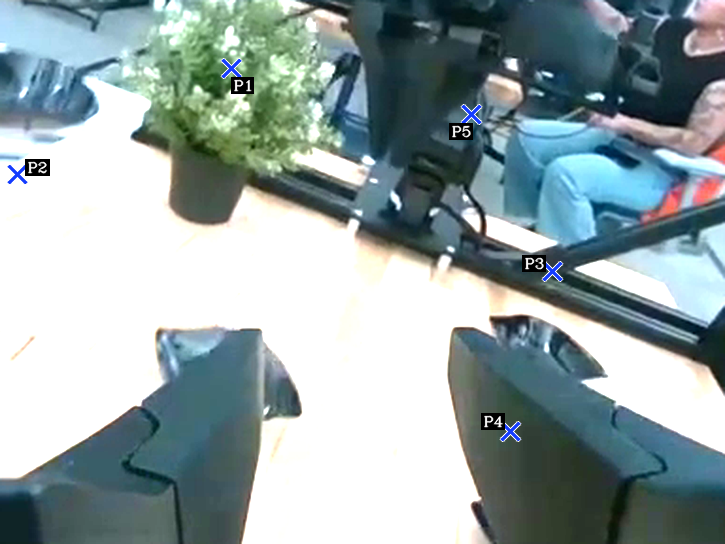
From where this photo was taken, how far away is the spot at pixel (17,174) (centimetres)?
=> About 28.1 centimetres.
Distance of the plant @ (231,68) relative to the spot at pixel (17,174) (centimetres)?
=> About 24.1 centimetres.
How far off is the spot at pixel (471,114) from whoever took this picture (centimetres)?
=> About 62.0 centimetres.
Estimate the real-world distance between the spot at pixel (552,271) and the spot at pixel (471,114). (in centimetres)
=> About 19.4 centimetres.
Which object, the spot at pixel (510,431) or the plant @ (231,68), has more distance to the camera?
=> The plant @ (231,68).
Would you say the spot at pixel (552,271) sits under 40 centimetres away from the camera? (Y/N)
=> N.
